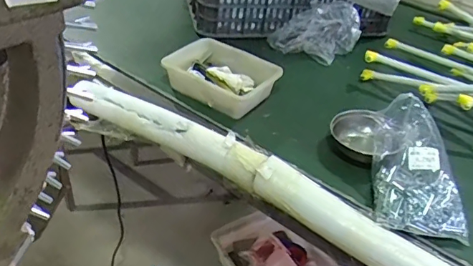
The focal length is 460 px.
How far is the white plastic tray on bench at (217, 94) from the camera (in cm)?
107.6
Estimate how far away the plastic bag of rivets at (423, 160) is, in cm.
86.2
